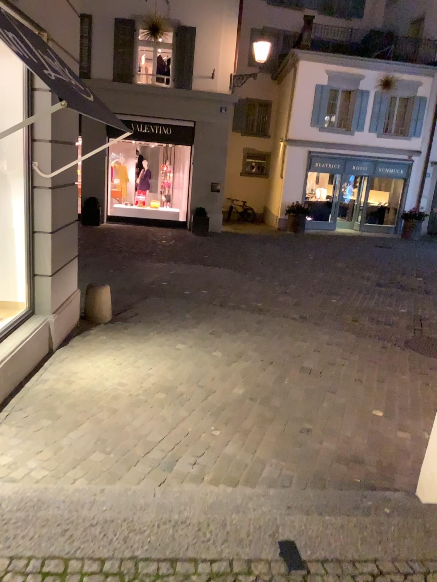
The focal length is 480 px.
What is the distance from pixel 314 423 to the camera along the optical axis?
147 inches

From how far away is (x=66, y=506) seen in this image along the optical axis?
197 cm

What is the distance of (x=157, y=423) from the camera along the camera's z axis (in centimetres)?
347

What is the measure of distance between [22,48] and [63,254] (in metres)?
2.35

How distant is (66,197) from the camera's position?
4441 mm

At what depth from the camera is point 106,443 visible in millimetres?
3117

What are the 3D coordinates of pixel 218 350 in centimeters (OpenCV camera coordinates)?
(1, 68, 500)

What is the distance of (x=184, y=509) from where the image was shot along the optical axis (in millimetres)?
2131

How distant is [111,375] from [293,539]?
2607mm

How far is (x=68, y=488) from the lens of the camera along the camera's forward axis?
2.29 m

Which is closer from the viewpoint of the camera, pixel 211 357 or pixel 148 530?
pixel 148 530

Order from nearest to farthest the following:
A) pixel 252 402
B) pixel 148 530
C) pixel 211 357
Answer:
pixel 148 530 < pixel 252 402 < pixel 211 357

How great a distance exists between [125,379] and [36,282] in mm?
1245

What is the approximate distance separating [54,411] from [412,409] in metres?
2.89

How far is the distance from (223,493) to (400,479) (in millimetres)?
1228

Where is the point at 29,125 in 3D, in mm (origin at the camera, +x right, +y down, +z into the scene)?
(-1630, -1385, 4188)

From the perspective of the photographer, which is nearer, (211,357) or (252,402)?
(252,402)

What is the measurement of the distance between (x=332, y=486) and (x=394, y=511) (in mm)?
612

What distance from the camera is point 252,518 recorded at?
2.08m

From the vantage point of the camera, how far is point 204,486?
2561mm

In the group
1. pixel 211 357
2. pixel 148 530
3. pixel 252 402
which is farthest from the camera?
pixel 211 357

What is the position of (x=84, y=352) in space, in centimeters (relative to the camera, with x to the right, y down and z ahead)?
(-129, 66, 467)
